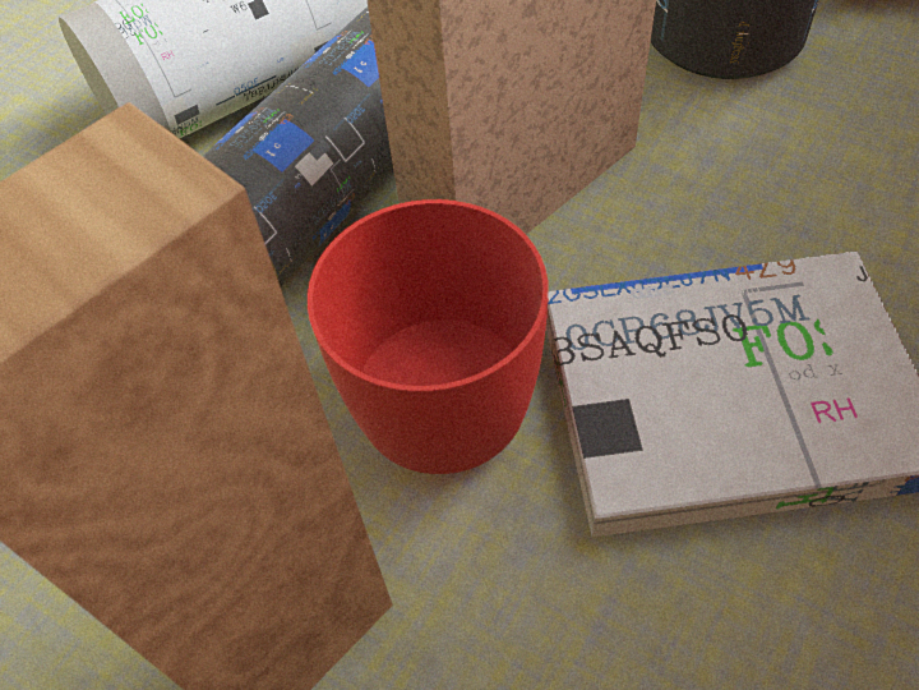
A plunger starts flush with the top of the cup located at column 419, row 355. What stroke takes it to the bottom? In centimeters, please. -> 5.6
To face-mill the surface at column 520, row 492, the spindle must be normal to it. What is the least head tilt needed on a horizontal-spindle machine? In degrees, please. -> 90
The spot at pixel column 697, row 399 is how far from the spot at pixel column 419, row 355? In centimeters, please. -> 9.7
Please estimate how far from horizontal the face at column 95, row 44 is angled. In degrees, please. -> 24
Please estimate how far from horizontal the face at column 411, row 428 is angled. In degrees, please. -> 86
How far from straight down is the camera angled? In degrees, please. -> 35
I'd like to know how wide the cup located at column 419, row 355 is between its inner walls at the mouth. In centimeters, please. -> 6.8
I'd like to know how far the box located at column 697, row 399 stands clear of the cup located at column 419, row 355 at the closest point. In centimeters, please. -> 0.9
